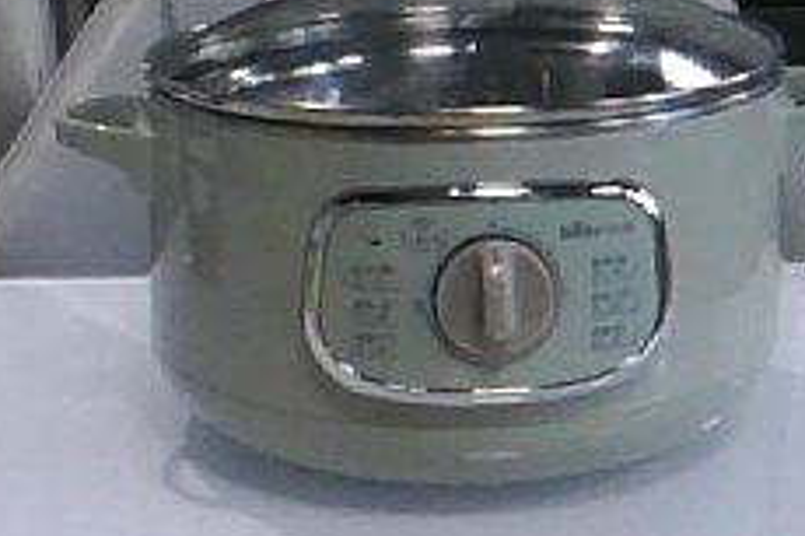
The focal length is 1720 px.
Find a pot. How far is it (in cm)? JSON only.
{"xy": [463, 194], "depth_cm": 55.2}
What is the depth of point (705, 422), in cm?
62.2
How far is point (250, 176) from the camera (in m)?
0.58
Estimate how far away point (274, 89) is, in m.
0.61
